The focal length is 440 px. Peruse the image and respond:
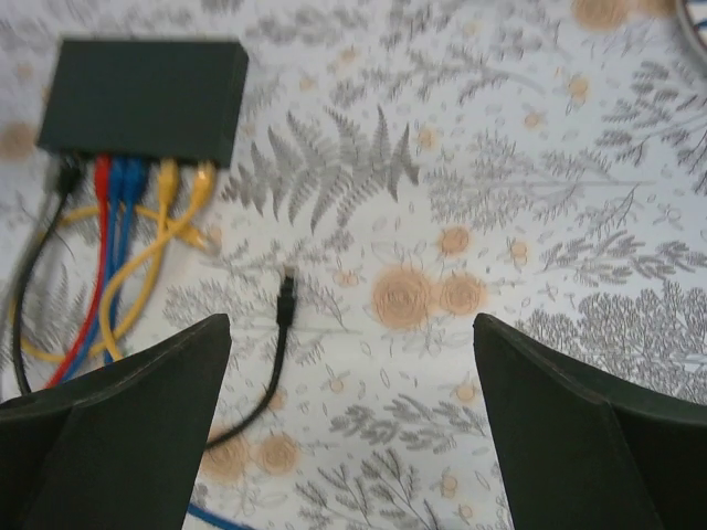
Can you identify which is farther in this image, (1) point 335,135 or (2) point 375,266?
(1) point 335,135

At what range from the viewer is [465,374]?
0.974 ft

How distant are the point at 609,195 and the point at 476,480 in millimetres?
216

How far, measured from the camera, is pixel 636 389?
8.5cm

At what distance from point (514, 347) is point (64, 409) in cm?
9.9

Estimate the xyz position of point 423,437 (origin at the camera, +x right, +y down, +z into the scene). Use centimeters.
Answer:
(4.7, 11.4, 29.5)

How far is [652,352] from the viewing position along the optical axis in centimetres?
28.2

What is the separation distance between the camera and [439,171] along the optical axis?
322 mm

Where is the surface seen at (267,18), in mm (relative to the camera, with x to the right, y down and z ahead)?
(-73, -212, 363)

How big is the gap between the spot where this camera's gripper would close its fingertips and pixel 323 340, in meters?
0.170

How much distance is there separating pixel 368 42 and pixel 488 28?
0.094 metres

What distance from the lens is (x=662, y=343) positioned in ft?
0.926

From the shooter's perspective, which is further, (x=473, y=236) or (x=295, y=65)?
(x=295, y=65)

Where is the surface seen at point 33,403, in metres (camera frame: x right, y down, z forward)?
(-0.056, 0.023, 0.075)

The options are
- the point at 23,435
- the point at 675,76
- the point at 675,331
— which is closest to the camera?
the point at 23,435

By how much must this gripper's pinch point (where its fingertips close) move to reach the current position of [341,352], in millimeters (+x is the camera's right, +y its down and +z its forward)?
(-7, 40, 162)

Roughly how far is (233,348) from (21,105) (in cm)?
30.0

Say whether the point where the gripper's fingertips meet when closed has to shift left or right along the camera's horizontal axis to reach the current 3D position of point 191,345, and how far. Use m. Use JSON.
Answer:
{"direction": "left", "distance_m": 0.042}

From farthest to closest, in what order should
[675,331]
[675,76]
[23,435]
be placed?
[675,76], [675,331], [23,435]

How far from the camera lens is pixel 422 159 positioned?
12.79 inches

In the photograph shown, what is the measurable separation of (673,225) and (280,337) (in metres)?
0.282

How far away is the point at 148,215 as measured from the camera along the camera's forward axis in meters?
0.344

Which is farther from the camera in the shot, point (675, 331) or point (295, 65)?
point (295, 65)

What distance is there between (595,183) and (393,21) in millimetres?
201

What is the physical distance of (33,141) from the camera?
0.377 metres

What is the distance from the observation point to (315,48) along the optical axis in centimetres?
35.2

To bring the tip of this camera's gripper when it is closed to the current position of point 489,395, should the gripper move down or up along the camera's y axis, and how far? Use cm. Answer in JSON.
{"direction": "down", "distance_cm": 2.0}
